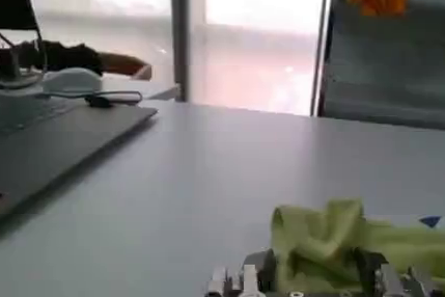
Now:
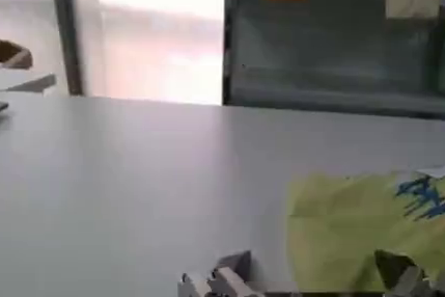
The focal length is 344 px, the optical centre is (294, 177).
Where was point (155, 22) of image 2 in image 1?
[255, 39]
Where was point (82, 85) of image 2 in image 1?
[186, 95]
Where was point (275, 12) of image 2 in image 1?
[370, 29]
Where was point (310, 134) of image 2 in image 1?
[419, 150]
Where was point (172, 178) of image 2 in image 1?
[301, 182]
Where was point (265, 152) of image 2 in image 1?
[379, 164]
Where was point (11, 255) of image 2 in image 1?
[191, 236]
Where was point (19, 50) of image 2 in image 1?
[143, 64]
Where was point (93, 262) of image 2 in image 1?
[255, 250]
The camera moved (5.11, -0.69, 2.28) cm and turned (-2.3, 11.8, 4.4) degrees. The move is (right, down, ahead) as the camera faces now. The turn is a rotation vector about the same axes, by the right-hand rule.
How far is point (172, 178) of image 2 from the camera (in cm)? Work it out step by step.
Same point in image 1: (301, 182)
Lens distortion: small
With the camera's turn undone = (301, 182) rotated by (2.3, -11.8, -4.4) degrees = (229, 170)
Disparity in x = 229 - 172 = 57 px
Pixels from centre = 229 - 294 = -65 px
Depth = (focal length * move right - pixels from centre * move ahead) / disparity = (344 * 5.11 - (-65) * 2.28) / 57 = (1757.84 - (-148.2)) / 57 = 1906.04 / 57 = 33.4 cm
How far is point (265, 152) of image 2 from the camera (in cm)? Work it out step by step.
Same point in image 1: (379, 164)
Lens distortion: small
With the camera's turn undone = (379, 164) rotated by (2.3, -11.8, -4.4) degrees = (305, 147)
Disparity in x = 305 - 265 = 40 px
Pixels from centre = 305 - 294 = 11 px
Depth = (focal length * move right - pixels from centre * move ahead) / disparity = (344 * 5.11 - 11 * 2.28) / 40 = (1757.84 - 25.08) / 40 = 1732.76 / 40 = 43.3 cm
